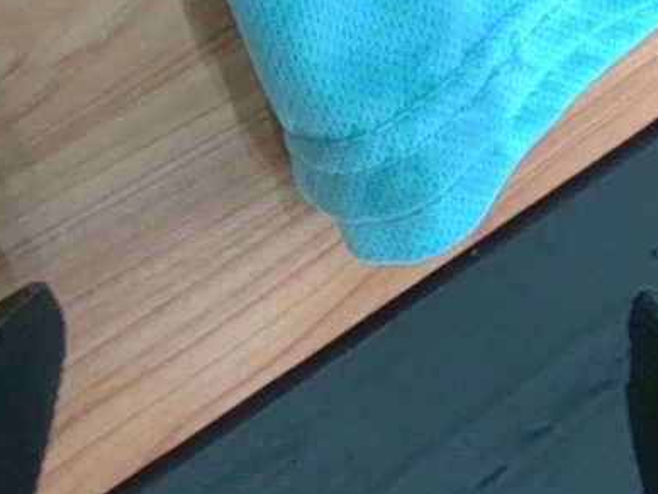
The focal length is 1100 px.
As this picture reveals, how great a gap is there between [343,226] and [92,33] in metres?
0.06

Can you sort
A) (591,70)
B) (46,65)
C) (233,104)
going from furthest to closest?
(591,70) > (233,104) > (46,65)

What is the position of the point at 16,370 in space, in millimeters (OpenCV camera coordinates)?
(-36, 14, 128)

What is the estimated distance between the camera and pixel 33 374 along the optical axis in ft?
0.45

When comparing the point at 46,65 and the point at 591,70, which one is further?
the point at 591,70

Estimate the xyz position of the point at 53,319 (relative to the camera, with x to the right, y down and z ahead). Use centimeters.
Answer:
(-3.6, 0.9, 14.4)

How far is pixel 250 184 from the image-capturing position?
0.17 meters

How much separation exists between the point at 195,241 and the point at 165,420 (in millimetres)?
34

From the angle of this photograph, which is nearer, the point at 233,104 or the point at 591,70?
the point at 233,104

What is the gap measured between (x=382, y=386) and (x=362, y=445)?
0.01 m

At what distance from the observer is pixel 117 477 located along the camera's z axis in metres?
0.19

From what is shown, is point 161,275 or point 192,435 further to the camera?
point 192,435

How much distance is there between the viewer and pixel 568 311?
24.3 centimetres

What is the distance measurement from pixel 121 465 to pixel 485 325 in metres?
0.08

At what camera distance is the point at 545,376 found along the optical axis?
0.25 m

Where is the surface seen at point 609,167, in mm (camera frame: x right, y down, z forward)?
(58, -17, 227)

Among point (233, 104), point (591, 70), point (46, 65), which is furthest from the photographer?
point (591, 70)

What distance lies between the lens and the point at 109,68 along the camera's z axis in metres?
0.15

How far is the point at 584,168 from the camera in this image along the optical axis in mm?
226

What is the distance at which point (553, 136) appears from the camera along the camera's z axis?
0.21m

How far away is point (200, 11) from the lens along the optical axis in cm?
15.2

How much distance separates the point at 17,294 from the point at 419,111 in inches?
2.54

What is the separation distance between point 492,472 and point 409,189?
0.11 meters
